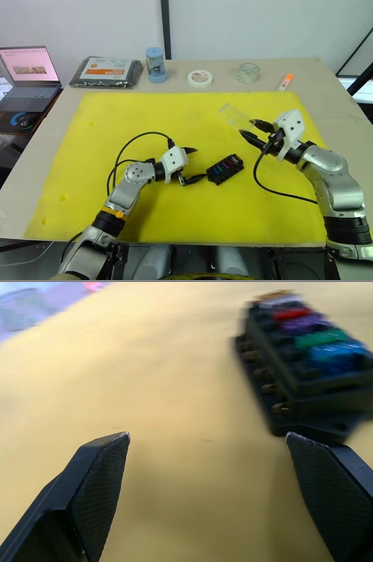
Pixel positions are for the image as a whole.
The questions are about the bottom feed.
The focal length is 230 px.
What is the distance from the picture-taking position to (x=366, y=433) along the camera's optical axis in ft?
0.34

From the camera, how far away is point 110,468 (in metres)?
0.08

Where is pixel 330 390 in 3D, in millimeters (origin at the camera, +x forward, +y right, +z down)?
(97, 62, -13)

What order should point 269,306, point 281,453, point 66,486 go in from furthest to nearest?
point 269,306 > point 281,453 > point 66,486

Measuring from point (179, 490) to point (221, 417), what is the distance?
0.159 ft

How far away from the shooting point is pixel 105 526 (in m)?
0.07

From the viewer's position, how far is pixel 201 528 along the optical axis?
83 millimetres

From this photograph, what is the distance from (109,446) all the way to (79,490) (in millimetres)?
21

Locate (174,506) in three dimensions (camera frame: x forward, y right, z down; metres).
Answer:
(0.090, -0.004, 0.034)

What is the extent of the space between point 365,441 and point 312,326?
0.06 metres

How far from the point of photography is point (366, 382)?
0.307ft

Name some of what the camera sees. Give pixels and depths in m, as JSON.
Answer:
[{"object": "small fuses", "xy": [317, 337], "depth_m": 0.106}]

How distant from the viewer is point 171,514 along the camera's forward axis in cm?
8.7

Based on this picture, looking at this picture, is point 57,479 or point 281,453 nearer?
point 57,479

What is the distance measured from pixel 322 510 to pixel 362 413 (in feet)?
0.18

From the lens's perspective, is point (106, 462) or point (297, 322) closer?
point (106, 462)

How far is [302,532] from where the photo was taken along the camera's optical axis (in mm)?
78

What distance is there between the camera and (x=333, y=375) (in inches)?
3.77
